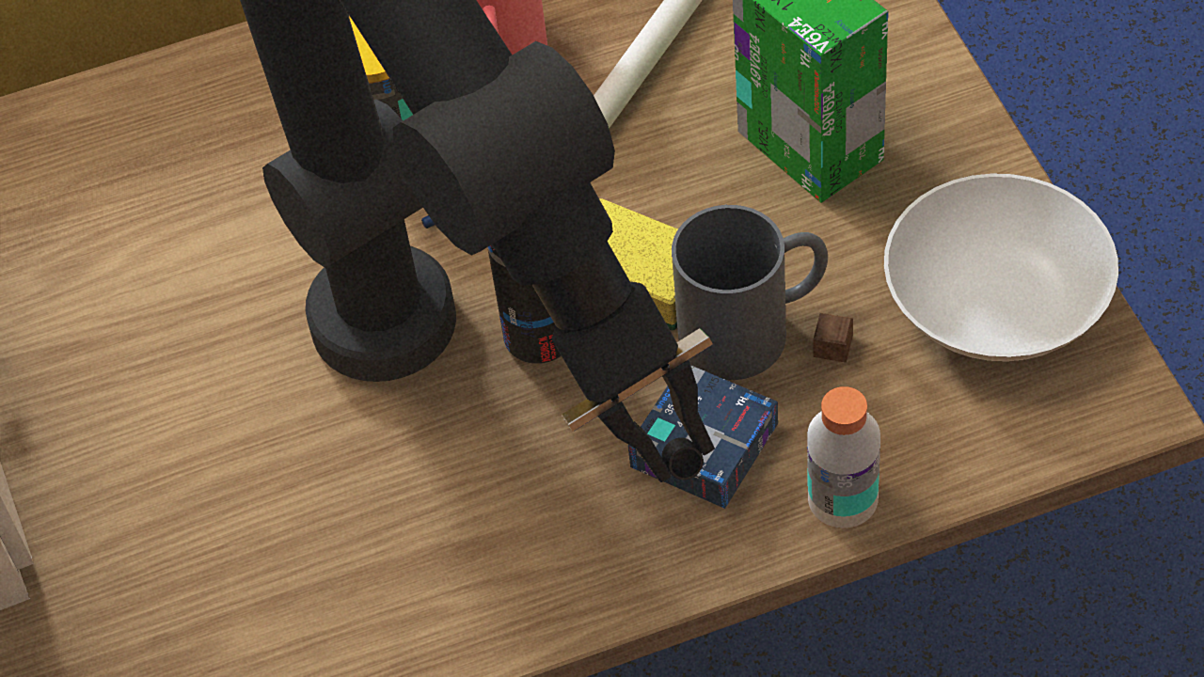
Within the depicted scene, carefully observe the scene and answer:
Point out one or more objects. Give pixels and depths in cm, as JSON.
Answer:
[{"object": "box", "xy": [728, 428], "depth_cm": 172.1}, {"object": "bowl", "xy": [1001, 266], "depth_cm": 181.9}]

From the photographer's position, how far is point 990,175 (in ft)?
5.958

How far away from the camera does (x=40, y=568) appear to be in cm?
172.9

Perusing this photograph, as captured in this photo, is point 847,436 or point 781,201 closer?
point 847,436

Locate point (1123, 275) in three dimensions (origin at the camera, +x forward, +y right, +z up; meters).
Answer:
(2.843, 0.604, 0.073)

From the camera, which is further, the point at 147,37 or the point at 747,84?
the point at 147,37

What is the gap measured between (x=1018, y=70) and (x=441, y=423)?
1465mm

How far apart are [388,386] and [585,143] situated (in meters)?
0.525

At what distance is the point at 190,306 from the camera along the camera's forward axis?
1.858 metres

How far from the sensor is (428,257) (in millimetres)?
1825

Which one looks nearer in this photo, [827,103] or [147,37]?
[827,103]

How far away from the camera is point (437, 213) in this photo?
134.7 cm

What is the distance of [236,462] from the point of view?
1.770 meters

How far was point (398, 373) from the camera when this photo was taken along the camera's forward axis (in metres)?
1.794

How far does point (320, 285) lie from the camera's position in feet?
5.958

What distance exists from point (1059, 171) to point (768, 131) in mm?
1146

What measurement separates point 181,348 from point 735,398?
1.383 ft

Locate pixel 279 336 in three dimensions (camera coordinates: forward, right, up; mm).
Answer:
(1835, -241, 2)
